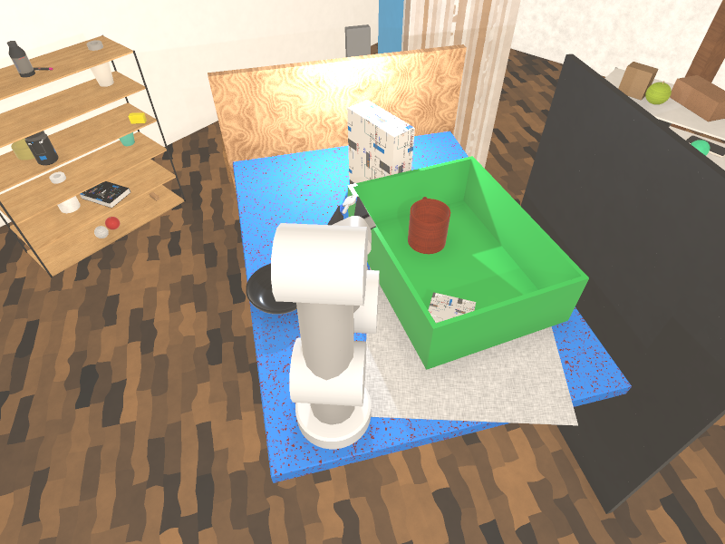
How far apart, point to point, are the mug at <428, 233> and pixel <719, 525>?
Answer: ~1416 millimetres
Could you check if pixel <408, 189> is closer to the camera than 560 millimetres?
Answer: no
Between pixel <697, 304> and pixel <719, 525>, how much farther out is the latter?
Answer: Roughly 466 millimetres farther from the camera.
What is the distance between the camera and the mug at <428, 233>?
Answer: I'd say 1003 millimetres.
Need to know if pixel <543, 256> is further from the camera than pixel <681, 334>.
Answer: no
